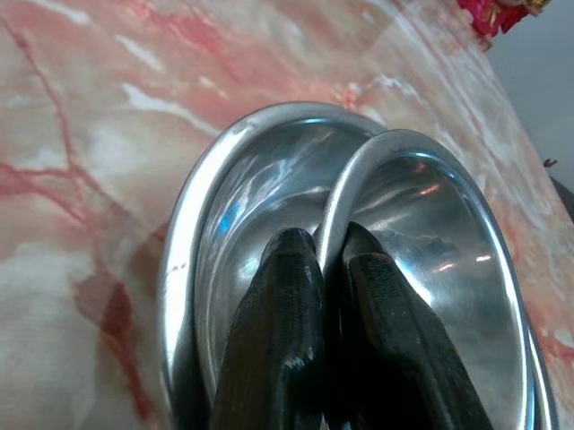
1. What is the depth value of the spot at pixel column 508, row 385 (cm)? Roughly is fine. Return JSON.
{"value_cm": 14}
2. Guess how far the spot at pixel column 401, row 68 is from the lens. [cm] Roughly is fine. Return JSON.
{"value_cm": 36}
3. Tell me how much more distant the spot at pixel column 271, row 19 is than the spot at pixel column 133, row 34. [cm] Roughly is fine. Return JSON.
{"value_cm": 8}
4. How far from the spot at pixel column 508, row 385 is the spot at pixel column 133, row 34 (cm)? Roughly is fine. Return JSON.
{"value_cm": 23}
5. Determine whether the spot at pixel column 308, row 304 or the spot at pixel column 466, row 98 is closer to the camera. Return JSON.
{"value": "spot at pixel column 308, row 304"}
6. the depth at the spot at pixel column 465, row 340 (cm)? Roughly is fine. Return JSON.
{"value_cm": 15}
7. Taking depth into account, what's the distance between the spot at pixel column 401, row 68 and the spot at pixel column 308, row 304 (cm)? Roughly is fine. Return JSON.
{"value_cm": 35}
